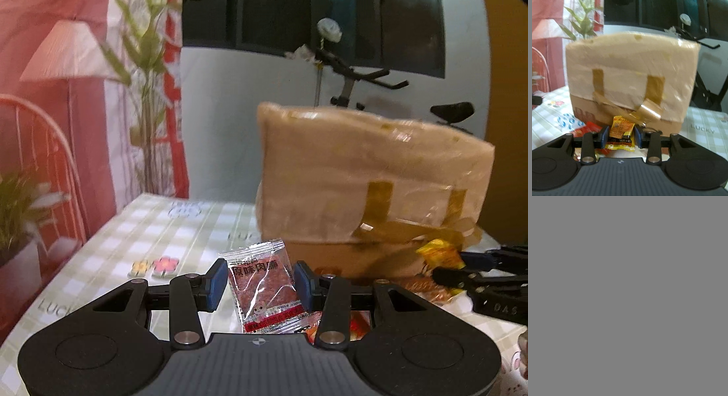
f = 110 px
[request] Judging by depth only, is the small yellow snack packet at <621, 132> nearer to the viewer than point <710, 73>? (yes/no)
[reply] yes
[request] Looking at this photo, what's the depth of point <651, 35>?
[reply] The distance from the camera to point <651, 35> is 14.1 cm.
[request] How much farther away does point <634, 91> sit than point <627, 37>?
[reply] The front-to-back separation from point <627, 37> back to point <634, 91> is 3.4 cm.
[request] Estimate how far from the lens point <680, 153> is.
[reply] Point <680, 153> has a depth from the camera of 5.8 cm.
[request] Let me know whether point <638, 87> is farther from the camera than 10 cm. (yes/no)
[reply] yes
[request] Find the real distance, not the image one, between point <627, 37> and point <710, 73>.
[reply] The estimated distance from point <710, 73> to point <627, 37> is 134.6 cm.
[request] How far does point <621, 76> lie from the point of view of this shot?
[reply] From the look of it, point <621, 76> is 18.7 cm from the camera.
